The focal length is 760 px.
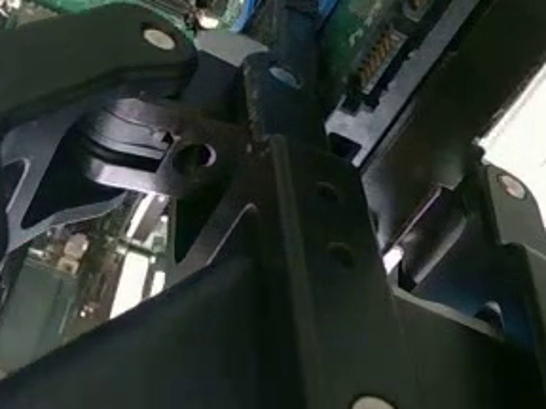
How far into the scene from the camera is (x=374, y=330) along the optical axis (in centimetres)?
7.5

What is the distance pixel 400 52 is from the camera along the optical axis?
12.6 centimetres

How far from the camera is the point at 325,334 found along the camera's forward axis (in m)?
0.072

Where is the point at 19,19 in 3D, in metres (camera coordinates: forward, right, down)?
(0.412, -0.140, -0.102)

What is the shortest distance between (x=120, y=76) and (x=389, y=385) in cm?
5.2

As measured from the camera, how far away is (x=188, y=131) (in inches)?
4.31

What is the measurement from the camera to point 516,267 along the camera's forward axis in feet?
0.321

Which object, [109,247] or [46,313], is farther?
[109,247]

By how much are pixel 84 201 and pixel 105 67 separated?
2.0 centimetres

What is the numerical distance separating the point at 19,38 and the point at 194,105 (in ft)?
0.096

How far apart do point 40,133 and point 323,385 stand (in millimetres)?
46

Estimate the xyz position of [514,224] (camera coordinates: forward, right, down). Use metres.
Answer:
(0.115, 0.037, 0.003)

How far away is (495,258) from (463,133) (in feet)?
0.108

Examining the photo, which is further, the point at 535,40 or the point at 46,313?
the point at 46,313

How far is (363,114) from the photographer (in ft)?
0.432

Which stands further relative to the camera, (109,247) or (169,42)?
(109,247)

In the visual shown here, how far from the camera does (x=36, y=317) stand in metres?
0.449

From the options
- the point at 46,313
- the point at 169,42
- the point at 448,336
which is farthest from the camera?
the point at 46,313

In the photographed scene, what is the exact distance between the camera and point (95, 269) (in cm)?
49.1

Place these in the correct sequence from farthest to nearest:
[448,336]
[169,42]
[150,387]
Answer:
[169,42] > [448,336] > [150,387]

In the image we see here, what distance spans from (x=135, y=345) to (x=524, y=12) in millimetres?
85

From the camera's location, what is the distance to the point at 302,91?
117 millimetres

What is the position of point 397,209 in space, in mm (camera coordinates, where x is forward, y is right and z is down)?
(140, 23, 1)
